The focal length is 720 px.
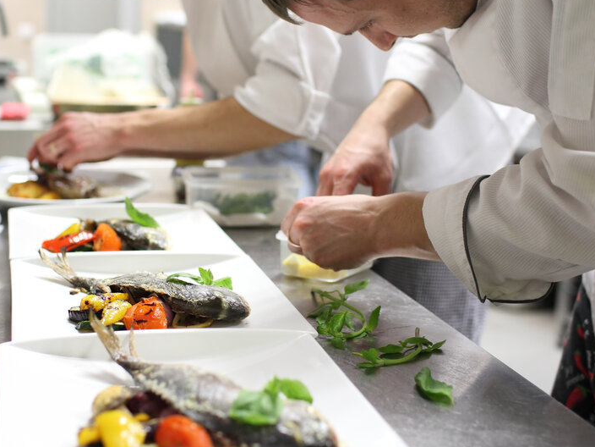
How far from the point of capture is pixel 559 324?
141 inches

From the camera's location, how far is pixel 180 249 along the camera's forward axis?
4.54ft

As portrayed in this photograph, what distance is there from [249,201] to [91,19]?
6.38 m

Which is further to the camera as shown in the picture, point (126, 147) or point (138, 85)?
point (138, 85)

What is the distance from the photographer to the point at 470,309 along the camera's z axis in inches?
70.1

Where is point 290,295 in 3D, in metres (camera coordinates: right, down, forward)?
(-0.01, 0.12, 1.17)

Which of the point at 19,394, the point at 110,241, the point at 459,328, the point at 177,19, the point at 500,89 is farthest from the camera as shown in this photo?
the point at 177,19

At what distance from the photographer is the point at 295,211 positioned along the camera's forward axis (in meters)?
1.15

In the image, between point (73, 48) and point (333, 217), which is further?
point (73, 48)

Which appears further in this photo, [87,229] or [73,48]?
[73,48]

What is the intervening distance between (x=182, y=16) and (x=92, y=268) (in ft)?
17.1

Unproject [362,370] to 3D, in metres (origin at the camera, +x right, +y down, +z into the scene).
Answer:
(0.08, 0.18, 0.88)

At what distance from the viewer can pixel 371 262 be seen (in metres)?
1.24

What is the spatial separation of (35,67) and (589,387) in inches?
157

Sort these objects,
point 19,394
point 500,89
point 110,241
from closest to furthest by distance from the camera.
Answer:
point 19,394 < point 500,89 < point 110,241

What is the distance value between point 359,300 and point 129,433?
1.83 ft

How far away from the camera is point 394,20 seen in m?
0.93

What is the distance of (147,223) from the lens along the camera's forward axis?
1388 millimetres

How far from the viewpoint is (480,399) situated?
81cm

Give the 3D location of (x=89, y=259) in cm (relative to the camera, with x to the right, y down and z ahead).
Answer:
(-34, 6, 122)

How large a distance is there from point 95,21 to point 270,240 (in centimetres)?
647

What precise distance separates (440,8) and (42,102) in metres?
2.98

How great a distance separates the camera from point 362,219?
1.04m
